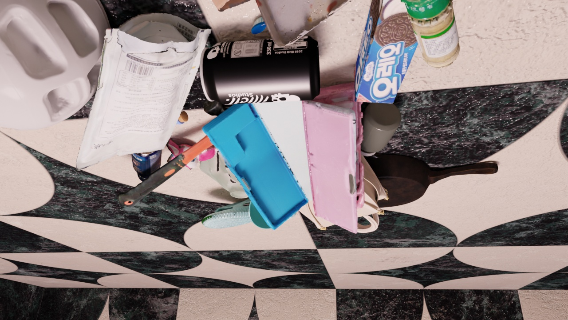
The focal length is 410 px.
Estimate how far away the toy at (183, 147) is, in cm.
80.7
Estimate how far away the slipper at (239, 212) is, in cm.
107.1
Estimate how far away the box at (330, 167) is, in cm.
63.2
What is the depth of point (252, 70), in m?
0.490
